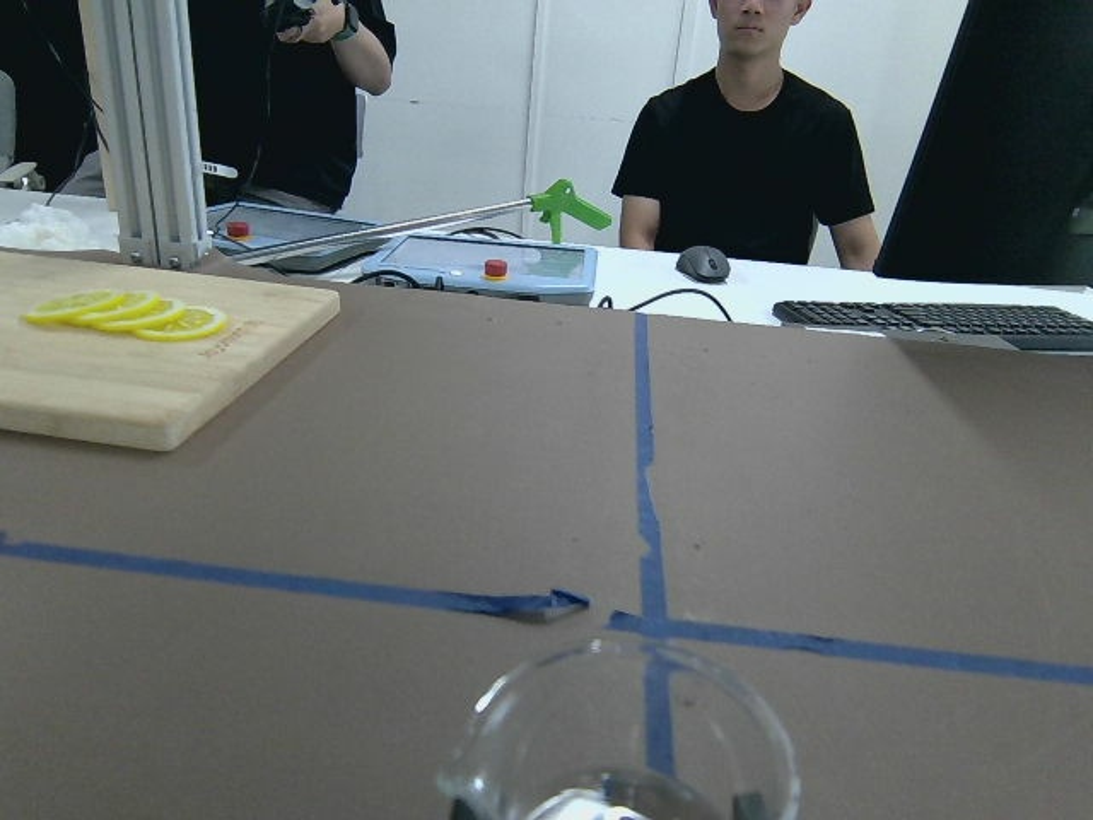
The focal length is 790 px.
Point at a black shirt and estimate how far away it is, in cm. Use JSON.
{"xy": [742, 183], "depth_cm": 161.5}
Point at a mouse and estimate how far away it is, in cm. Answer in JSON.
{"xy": [701, 263], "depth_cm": 118.8}
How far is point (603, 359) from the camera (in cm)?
56.2
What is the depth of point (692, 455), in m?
0.438
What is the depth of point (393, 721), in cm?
25.2
